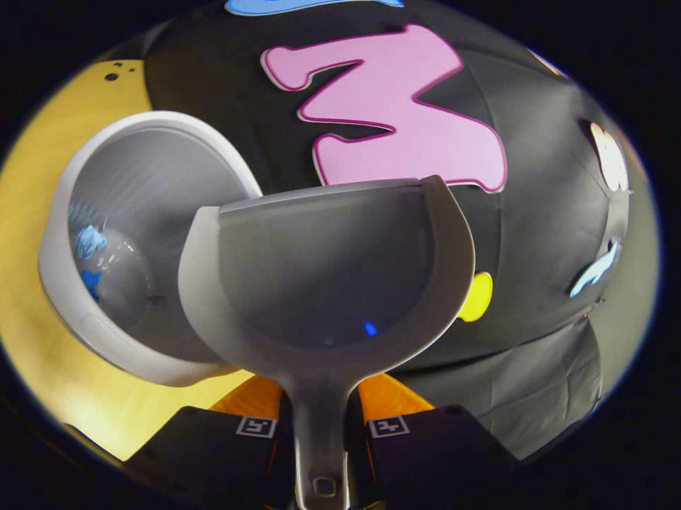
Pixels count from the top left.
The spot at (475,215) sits 0.292 metres from the camera.
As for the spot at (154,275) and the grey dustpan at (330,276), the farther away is the spot at (154,275).
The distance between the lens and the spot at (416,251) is 0.156 metres.
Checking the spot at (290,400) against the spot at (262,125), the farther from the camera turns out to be the spot at (262,125).
